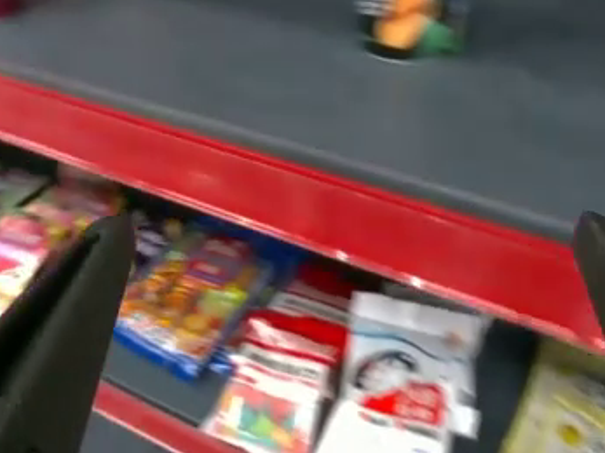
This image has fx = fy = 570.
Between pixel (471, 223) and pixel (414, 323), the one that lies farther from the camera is pixel (414, 323).
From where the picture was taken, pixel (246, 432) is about 62.1cm away.
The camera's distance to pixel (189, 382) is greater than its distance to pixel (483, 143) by 37.2cm.
